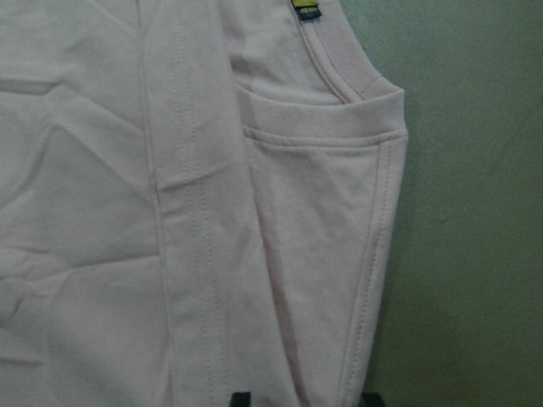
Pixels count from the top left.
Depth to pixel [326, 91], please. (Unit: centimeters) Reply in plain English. Measured from the camera, pixel [326, 91] is 18.4 cm away.
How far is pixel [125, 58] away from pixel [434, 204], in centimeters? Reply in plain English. Measured point to point, pixel [125, 58] and pixel [434, 204] are 16.0 cm apart.
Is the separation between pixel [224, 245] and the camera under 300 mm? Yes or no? yes
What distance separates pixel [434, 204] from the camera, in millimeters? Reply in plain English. Pixel [434, 204] sits 172 mm from the camera.
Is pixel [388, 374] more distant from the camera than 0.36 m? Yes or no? no
